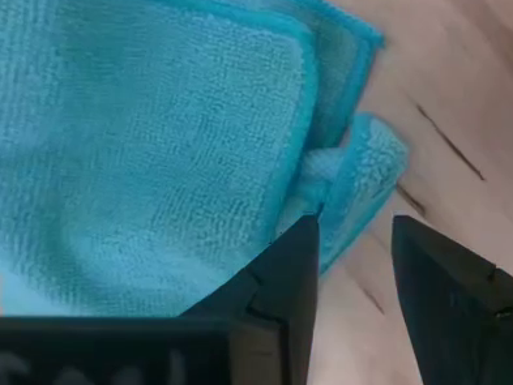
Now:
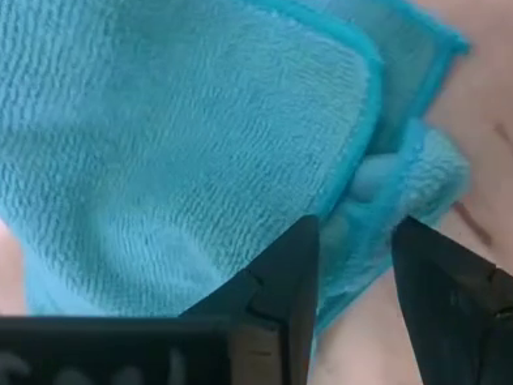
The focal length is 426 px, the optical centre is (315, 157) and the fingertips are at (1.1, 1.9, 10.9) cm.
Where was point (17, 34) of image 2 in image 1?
out of view
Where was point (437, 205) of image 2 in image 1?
[384, 186]
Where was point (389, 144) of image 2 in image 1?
[329, 135]
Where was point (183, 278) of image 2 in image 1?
[159, 282]
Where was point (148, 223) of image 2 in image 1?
[120, 232]
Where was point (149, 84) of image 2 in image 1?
[105, 98]
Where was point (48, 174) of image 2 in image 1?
[17, 195]
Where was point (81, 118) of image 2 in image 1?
[43, 138]
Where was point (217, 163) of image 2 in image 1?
[180, 166]
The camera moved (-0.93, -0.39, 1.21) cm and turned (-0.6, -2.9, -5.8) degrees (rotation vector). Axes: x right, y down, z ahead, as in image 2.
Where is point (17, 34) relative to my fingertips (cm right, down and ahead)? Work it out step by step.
In image 1: out of view, so can't triangulate
Estimated depth ~ 10.6 cm
Right of the camera = (x - centre x) * depth / focal length = (17 - 315) * 10.6 / 426 = -7.4 cm
Down from the camera = (y - centre y) * depth / focal length = (34 - 157) * 10.6 / 426 = -3.1 cm
From the fingertips = (right, down, depth) - fingertips = (-7.4, -3.1, 10.6) - (1.1, 1.9, 10.9) = (-8.5, -5.0, -0.3) cm
Between the fingers? no
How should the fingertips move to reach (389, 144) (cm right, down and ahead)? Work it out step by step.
In image 1: (329, 135)
Lens distortion: small
With the camera's turn undone = (329, 135) rotated by (0.6, 2.9, 5.8) degrees = (353, 133)
Parallax in x = 353 - 389 = -36 px
Pixels from centre = 353 - 315 = 38 px
Depth = (focal length * move right - pixels from centre * move ahead) / parallax = (426 * (-0.93) - 38 * 1.21) / (-36) = (-396.18 - 45.98) / (-36) = -442.16 / (-36) = 12.3 cm
Right of the camera = (x - centre x) * depth / focal length = (389 - 315) * 12.3 / 426 = 2.1 cm
Down from the camera = (y - centre y) * depth / focal length = (144 - 157) * 12.3 / 426 = -0.4 cm
From the fingertips = (right, down, depth) - fingertips = (2.1, -0.4, 12.3) - (1.1, 1.9, 10.9) = (1.0, -2.3, 1.4) cm
Between the fingers? no
